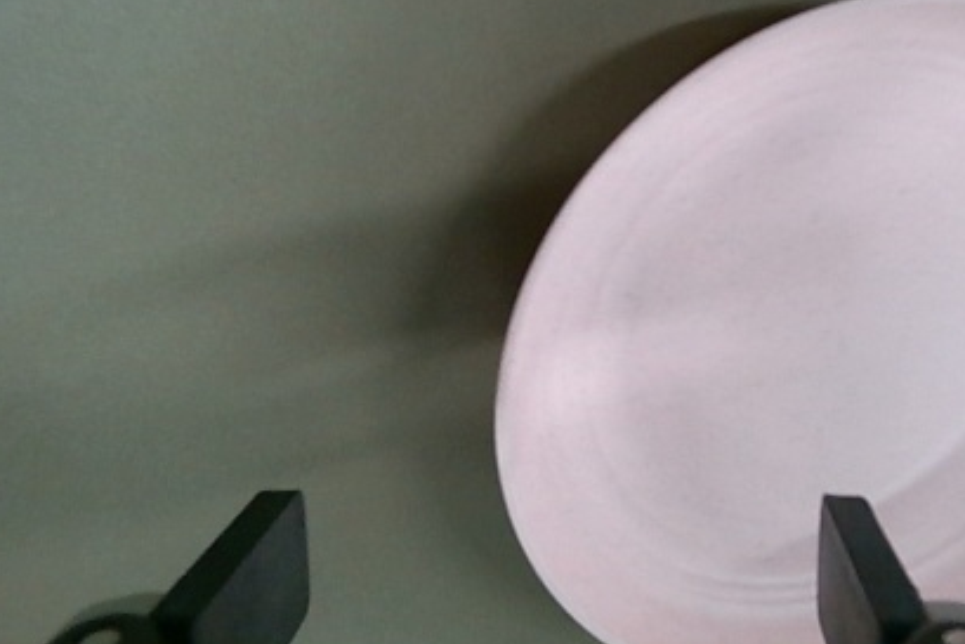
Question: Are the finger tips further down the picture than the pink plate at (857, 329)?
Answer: yes

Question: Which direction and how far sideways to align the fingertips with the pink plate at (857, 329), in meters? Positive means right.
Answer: +0.077

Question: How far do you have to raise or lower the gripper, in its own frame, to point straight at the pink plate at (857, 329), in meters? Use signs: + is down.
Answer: -0.020

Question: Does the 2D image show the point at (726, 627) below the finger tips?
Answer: yes

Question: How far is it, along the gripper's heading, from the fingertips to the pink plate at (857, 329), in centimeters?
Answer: 9.4

